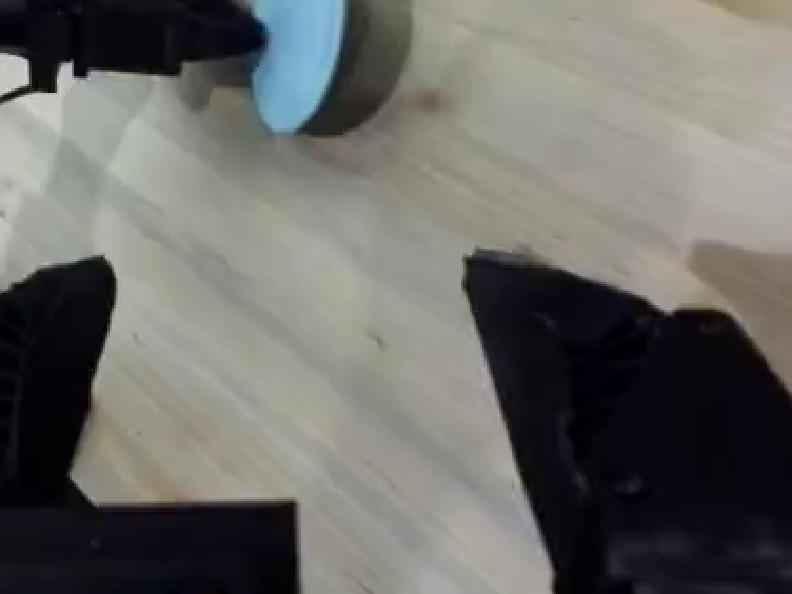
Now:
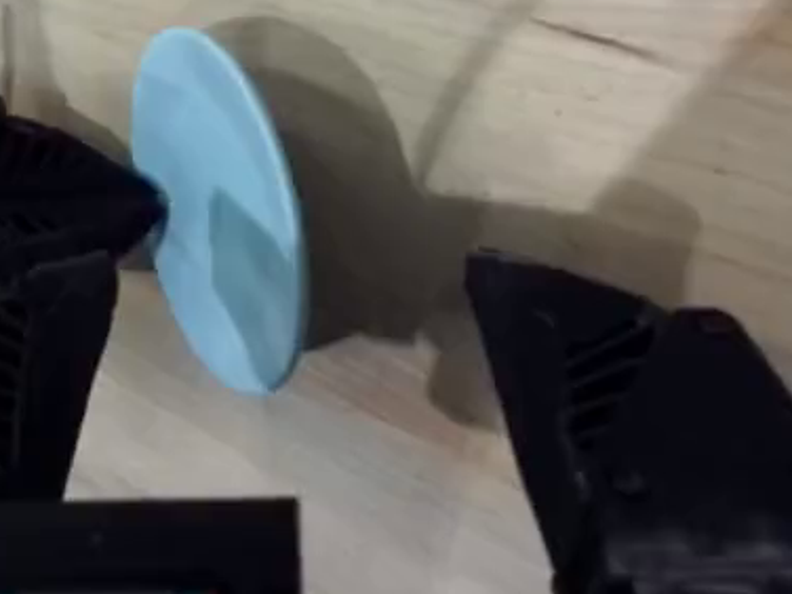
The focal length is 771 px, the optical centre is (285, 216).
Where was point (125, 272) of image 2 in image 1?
[231, 91]
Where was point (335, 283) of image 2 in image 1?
[360, 91]
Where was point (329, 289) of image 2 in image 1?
[356, 95]
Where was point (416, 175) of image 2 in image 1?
[419, 24]
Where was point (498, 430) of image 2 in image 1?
[438, 181]
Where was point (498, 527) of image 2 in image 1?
[427, 247]
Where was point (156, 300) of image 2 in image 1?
[249, 105]
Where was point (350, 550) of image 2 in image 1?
[335, 275]
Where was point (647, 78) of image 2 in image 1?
out of view
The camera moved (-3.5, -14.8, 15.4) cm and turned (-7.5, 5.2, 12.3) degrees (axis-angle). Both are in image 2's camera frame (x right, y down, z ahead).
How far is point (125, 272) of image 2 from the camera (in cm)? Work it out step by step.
Match in image 1: (231, 91)
Lens distortion: small
Without the rotation = (231, 91) rotated by (7.5, -5.2, -12.3) degrees = (120, 6)
Disparity in y = 6 - 272 = -266 px
Pixels from centre = 6 - 216 = -210 px
Depth = (focal length * move down - pixels from centre * move ahead) / disparity = (771 * (-14.8) - (-210) * 15.4) / (-266) = (-11410.8 - (-3234)) / (-266) = -8176.8 / (-266) = 30.7 cm
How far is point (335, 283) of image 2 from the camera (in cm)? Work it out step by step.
Match in image 1: (360, 91)
Lens distortion: small
Without the rotation = (360, 91) rotated by (7.5, -5.2, -12.3) degrees = (251, -20)
Disparity in y = -20 - 283 = -303 px
Pixels from centre = -20 - 216 = -236 px
Depth = (focal length * move down - pixels from centre * move ahead) / disparity = (771 * (-14.8) - (-236) * 15.4) / (-303) = (-11410.8 - (-3634.4)) / (-303) = -7776.4 / (-303) = 25.7 cm
